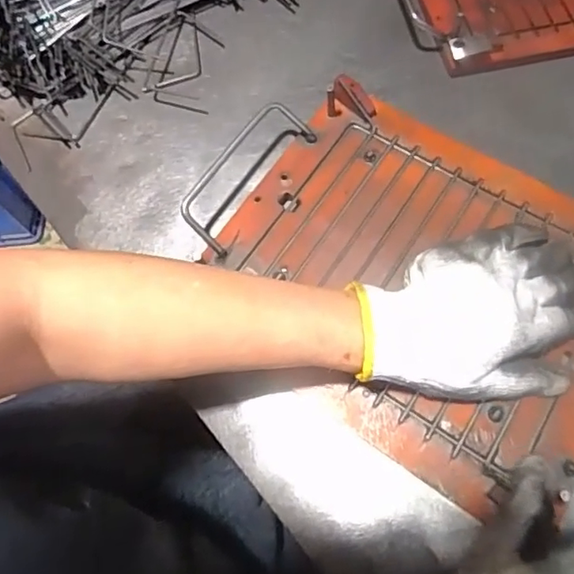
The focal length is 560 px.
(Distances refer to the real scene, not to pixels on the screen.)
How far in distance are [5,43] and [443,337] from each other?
1.533 feet

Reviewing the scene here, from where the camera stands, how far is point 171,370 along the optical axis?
326 mm

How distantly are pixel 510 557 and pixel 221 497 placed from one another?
0.961ft

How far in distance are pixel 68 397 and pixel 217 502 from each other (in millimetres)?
158

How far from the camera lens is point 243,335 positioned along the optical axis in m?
0.325

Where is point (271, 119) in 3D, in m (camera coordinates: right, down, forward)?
(-0.014, -0.149, 0.489)

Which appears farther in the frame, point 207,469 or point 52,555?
point 207,469

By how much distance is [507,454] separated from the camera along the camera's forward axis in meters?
0.375

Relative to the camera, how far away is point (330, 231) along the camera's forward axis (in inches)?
17.49

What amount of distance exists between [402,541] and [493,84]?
1.246 ft

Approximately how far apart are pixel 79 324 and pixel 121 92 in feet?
1.022

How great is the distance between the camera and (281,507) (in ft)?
1.311

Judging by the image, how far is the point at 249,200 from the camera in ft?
1.519

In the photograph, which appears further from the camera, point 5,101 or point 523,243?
point 5,101

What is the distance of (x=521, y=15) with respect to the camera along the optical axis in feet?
1.620

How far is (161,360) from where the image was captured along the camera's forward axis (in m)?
0.320

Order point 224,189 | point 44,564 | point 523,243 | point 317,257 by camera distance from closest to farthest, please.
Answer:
point 44,564
point 523,243
point 317,257
point 224,189

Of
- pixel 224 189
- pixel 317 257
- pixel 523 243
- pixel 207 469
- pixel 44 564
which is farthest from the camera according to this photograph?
pixel 207 469

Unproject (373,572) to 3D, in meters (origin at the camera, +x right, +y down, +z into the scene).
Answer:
(0.057, 0.180, 0.378)

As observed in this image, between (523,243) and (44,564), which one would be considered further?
(523,243)

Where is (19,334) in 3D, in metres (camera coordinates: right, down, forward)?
(-0.127, 0.022, 0.286)

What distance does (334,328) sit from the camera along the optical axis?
13.48 inches

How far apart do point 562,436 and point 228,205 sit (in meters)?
0.304
